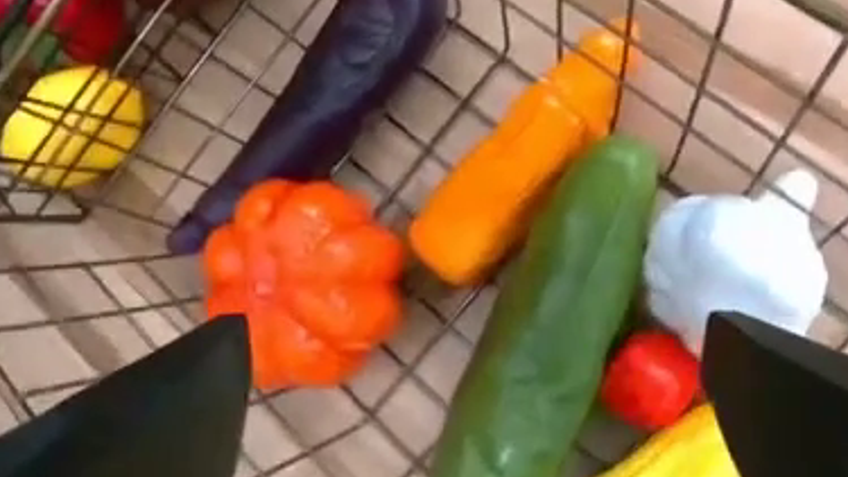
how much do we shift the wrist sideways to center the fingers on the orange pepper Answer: Left by 5.3 centimeters
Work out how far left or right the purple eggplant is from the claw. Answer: Left by 4.3 centimeters
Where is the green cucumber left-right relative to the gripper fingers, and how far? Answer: Right by 3.3 centimeters
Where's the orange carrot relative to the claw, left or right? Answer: Right
